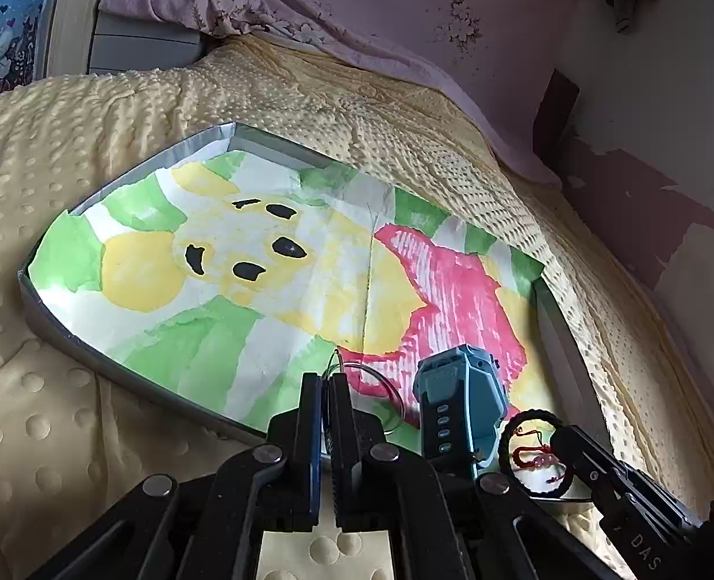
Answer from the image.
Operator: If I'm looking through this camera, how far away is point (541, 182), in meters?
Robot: It's about 1.15 m away.
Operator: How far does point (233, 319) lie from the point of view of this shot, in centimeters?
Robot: The camera is 17 cm from point (233, 319).
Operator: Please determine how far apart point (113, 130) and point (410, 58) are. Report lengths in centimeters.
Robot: Looks like 98 cm.
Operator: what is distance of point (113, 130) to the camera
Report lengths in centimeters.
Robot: Close to 23 cm.
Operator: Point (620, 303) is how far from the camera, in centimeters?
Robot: 73 cm or so.
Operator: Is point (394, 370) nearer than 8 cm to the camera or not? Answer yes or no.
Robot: no
